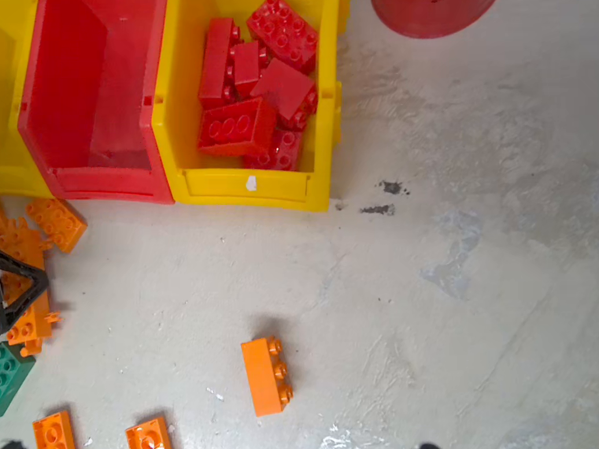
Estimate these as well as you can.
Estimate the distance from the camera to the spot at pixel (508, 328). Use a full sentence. Looking through the camera, the spot at pixel (508, 328) is about 11.3 inches away.
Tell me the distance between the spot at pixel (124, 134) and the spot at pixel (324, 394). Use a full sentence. The Euclidean distance from the spot at pixel (124, 134) to the spot at pixel (324, 394) measures 10.9 inches.
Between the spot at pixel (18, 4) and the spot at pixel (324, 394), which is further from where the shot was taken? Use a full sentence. Comparing how far the spot at pixel (324, 394) and the spot at pixel (18, 4) are from the camera, the farther is the spot at pixel (18, 4).
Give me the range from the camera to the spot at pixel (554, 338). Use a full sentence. The distance between the lens and the spot at pixel (554, 338) is 11.2 inches.
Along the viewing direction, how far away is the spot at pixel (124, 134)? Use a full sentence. The distance from the camera to the spot at pixel (124, 134) is 13.8 inches.
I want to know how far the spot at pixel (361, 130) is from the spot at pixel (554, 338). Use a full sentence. The segment joining the spot at pixel (361, 130) and the spot at pixel (554, 338) has a length of 7.2 inches.
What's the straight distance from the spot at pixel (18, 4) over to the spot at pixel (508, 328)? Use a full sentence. The distance of the spot at pixel (18, 4) from the spot at pixel (508, 328) is about 19.1 inches.
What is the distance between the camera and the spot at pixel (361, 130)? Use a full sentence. The range from the camera to the spot at pixel (361, 130) is 12.8 inches.
